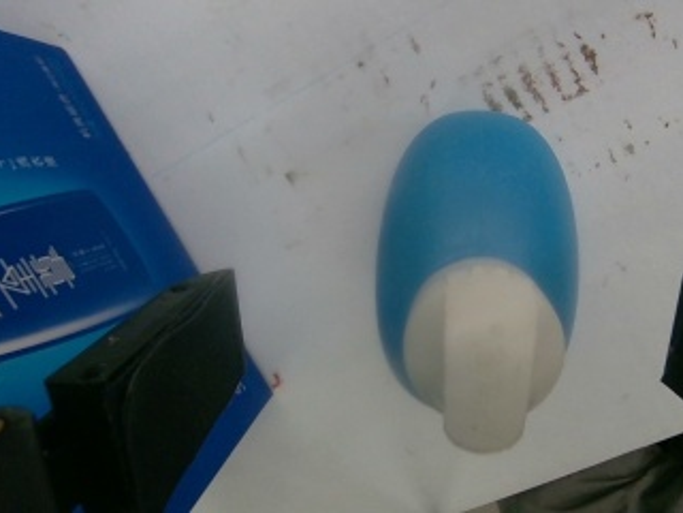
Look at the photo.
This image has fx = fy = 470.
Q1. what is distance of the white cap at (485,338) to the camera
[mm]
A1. Around 86 mm.

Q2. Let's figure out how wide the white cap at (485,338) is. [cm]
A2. Around 3.2 cm.

